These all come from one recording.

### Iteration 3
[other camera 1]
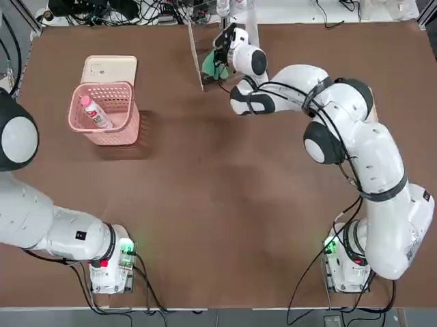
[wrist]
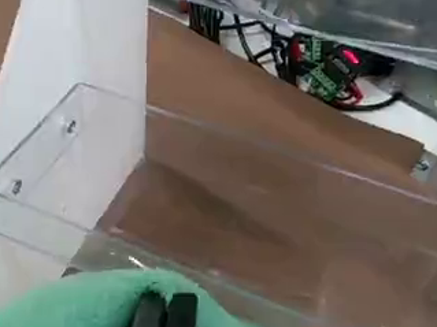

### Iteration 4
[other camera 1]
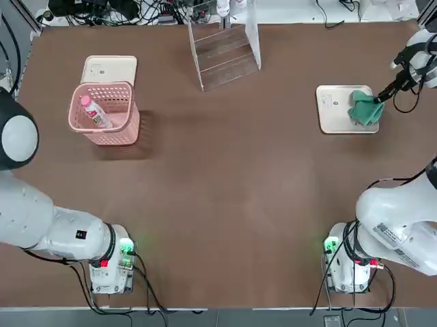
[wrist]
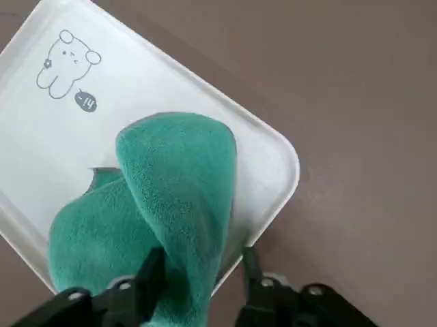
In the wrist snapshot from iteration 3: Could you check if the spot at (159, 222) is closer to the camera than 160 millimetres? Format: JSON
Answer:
{"value": false}
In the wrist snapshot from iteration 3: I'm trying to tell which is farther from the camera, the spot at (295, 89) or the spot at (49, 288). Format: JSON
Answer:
{"value": "spot at (295, 89)"}
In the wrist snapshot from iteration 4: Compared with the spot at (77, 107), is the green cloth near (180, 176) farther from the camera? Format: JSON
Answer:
{"value": false}
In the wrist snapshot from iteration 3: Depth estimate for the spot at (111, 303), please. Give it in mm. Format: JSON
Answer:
{"value_mm": 151}
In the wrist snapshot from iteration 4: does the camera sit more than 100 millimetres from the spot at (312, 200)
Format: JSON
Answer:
{"value": true}
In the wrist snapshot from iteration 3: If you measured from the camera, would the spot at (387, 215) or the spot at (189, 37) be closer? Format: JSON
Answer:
{"value": "spot at (387, 215)"}
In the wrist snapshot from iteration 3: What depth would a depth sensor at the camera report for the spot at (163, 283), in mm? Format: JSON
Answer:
{"value_mm": 153}
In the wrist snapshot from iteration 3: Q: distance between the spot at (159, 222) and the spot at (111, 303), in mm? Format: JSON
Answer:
{"value_mm": 214}
